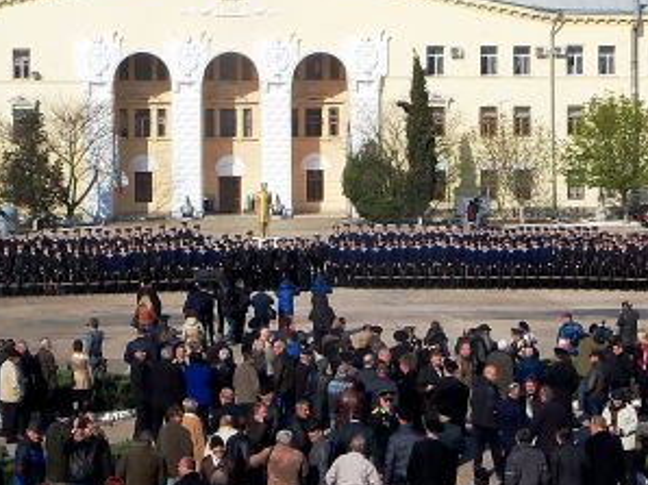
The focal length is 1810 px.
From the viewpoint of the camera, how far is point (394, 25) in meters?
73.7

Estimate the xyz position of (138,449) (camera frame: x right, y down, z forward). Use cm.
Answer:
(-154, 171, 1503)

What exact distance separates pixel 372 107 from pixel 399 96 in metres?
1.15

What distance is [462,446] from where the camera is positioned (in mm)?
18699

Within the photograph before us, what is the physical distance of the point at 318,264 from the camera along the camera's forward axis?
1606 inches

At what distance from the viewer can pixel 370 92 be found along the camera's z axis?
7386 centimetres

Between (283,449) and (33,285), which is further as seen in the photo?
(33,285)

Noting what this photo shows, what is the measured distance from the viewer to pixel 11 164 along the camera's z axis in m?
66.5

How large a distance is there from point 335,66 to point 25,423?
5548cm

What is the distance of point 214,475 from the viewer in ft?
44.8

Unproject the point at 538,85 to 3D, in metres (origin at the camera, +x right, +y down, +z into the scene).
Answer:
(8.87, -6.48, 74.77)

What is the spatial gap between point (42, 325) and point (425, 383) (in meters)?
16.5

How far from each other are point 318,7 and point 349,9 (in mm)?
1244

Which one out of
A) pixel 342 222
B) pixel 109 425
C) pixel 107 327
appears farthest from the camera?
pixel 342 222

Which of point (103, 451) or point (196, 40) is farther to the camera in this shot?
point (196, 40)

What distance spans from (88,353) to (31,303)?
14.7 m

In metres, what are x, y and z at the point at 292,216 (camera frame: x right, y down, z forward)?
(-1.31, -1.08, 75.06)

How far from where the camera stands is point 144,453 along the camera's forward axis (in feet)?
49.4

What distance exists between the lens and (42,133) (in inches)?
2689

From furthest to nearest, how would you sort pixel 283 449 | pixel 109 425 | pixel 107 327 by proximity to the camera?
pixel 107 327 > pixel 109 425 > pixel 283 449

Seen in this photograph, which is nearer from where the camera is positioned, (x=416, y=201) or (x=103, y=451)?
(x=103, y=451)

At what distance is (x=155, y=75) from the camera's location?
7524cm

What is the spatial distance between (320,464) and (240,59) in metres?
60.6
